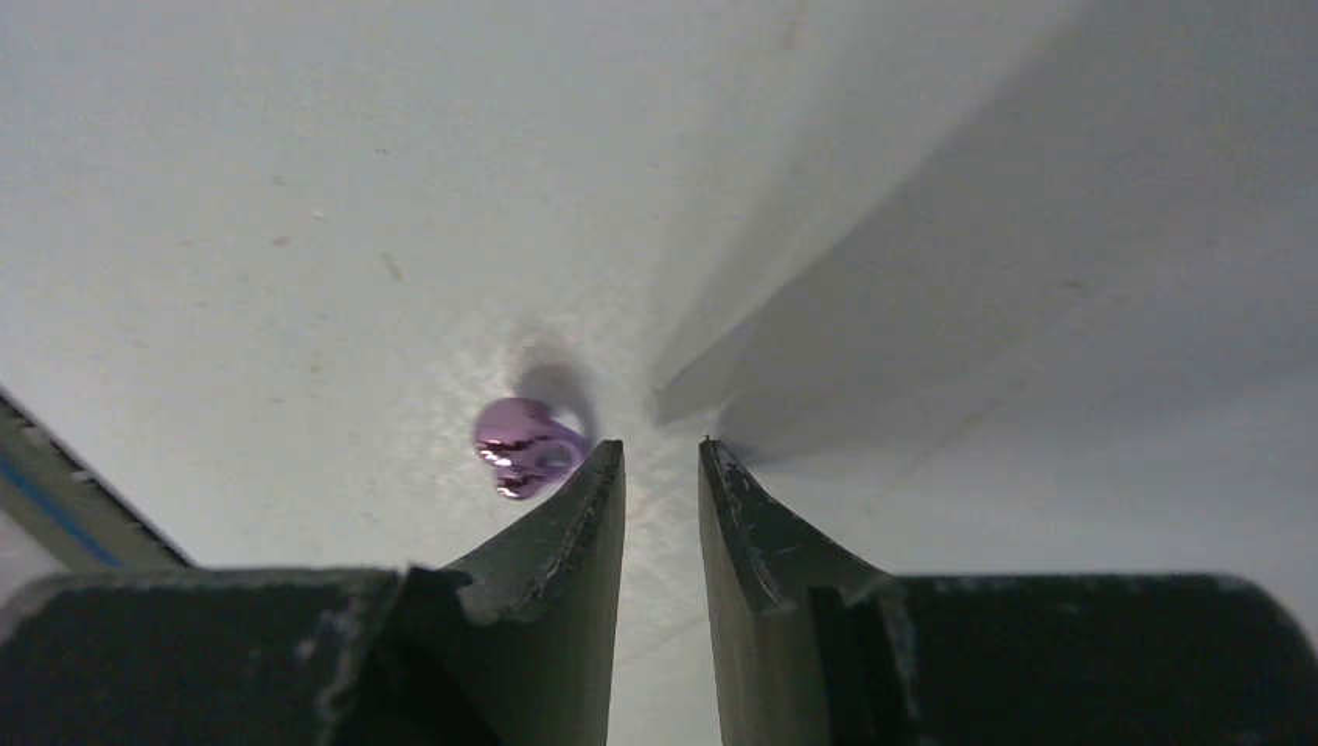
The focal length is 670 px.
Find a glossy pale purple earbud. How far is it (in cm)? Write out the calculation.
Location: (533, 449)
Edges: (502, 400), (549, 480)
Apparent size = sqrt((549 - 502)**2 + (480 - 400)**2) = 93 px
Actual size ~ 2.4 cm
Distance from the camera = focal length * actual size / apparent size = 670 * 2.4 / 93 = 17.3 cm
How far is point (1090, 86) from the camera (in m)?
0.09
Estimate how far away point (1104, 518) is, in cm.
12.1
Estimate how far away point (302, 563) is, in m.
0.26
